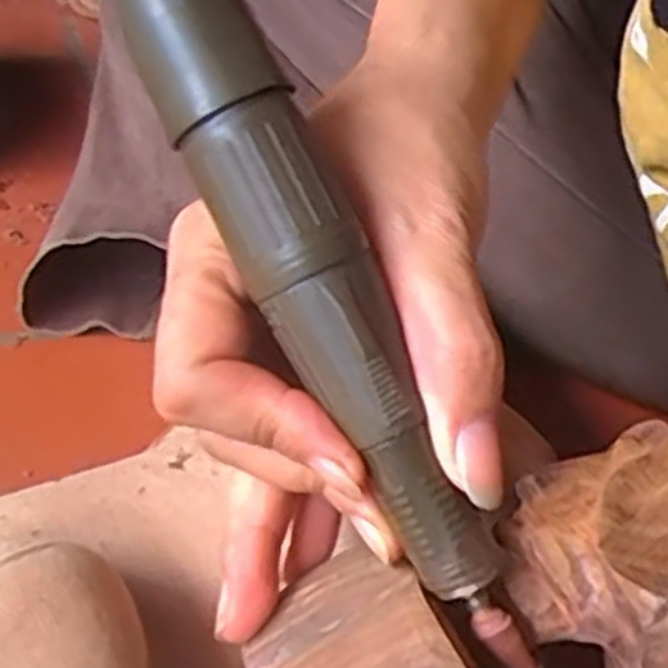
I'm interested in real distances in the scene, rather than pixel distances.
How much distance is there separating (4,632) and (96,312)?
0.802ft

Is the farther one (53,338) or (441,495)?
(53,338)

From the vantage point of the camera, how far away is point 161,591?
0.252 m

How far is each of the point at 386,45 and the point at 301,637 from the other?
0.147 metres

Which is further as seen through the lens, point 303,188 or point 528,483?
point 528,483

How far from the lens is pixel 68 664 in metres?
0.209

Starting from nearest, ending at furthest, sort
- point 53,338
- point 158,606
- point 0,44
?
point 158,606
point 53,338
point 0,44

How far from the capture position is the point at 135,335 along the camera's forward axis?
1.405 feet

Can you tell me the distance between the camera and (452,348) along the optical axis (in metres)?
0.191

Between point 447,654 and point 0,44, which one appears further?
point 0,44

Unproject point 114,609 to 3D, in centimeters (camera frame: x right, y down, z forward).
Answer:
(-5.2, 6.5, 22.1)

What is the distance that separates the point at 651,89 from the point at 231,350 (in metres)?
0.137

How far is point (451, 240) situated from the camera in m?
0.203

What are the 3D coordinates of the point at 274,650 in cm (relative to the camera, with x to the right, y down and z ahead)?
(-1.3, 6.7, 20.3)

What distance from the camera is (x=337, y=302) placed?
0.188 m

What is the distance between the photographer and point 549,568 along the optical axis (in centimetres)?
20.8

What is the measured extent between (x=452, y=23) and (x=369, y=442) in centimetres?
11.9

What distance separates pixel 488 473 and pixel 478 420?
1.1 cm

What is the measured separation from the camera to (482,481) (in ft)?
0.632

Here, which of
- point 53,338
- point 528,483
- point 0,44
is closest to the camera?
point 528,483

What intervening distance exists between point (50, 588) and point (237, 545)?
0.148 feet

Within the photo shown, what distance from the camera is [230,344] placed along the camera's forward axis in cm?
19.6

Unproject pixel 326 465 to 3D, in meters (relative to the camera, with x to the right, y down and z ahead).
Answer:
(-0.002, 0.027, 0.194)
